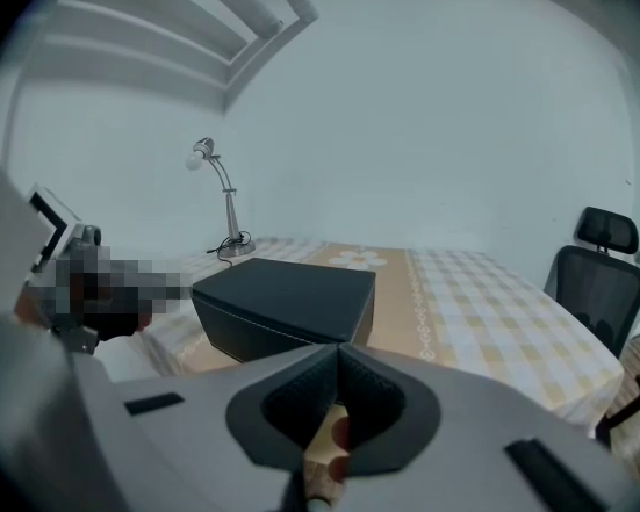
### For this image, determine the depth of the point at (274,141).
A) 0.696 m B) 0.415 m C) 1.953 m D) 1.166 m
A

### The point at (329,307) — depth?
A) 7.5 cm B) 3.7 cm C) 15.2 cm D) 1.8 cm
C

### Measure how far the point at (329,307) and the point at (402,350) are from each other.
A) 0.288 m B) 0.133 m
B

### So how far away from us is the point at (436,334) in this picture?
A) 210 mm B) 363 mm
A

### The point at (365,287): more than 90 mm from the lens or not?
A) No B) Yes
B

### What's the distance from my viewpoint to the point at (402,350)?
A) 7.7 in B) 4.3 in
A

